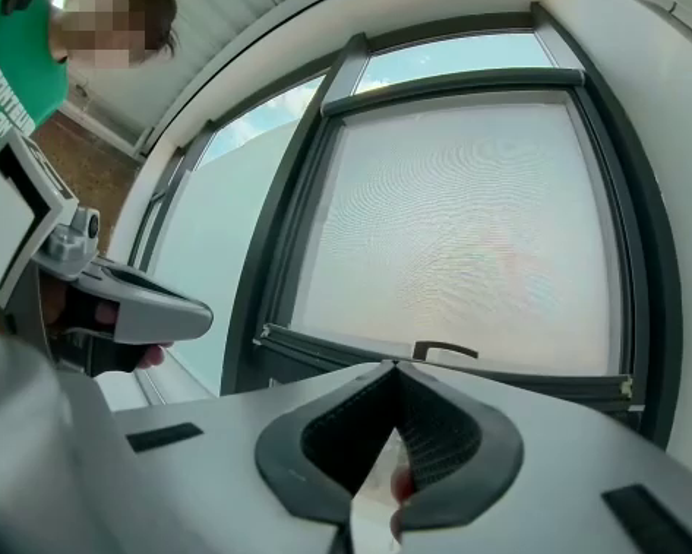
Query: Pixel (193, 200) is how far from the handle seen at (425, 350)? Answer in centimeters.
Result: Roughly 166.2 cm
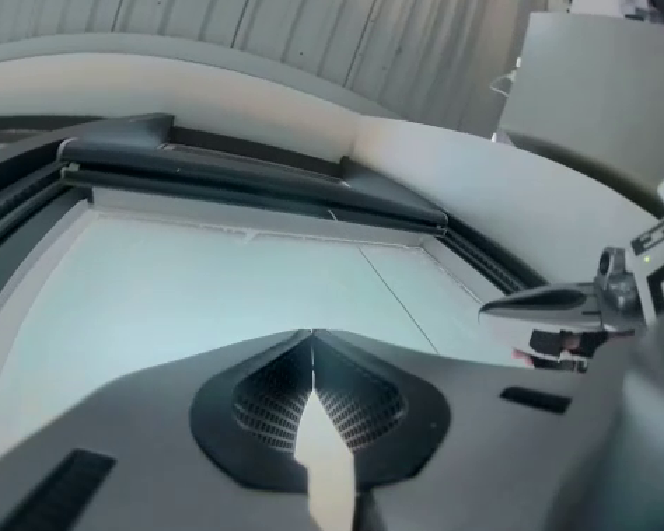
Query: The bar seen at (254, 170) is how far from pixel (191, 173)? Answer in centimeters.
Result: Roughly 9.3 cm
